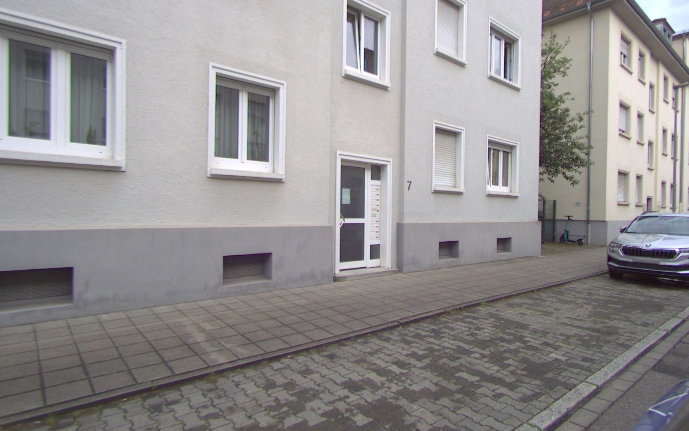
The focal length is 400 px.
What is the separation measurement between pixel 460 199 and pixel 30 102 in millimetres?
8544

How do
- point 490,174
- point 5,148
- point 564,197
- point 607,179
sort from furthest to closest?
point 564,197, point 607,179, point 490,174, point 5,148

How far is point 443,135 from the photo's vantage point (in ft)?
31.8

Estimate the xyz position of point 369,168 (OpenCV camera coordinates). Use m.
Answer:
(0.53, -0.95, 8.34)

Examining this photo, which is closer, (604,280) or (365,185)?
(365,185)

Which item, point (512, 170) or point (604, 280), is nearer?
point (604, 280)

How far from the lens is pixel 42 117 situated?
192 inches

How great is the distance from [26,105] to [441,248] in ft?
27.0

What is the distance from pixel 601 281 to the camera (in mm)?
8868

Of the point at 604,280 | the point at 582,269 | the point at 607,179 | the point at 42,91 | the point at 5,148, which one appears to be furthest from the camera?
the point at 607,179

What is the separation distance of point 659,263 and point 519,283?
10.6 feet

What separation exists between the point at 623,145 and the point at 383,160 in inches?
621

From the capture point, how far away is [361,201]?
8470 mm

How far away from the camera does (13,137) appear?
454 centimetres

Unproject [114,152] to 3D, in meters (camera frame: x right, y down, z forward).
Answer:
(-2.97, -0.78, 5.11)

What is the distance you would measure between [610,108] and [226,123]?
17.3 m

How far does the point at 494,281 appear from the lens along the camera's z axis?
317 inches

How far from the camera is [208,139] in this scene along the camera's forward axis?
227 inches

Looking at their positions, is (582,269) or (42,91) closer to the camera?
(42,91)

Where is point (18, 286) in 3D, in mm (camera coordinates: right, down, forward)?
(-3728, 782, 4521)

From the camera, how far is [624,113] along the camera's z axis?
18.8m

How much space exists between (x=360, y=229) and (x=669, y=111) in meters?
25.3

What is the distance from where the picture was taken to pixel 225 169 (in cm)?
589
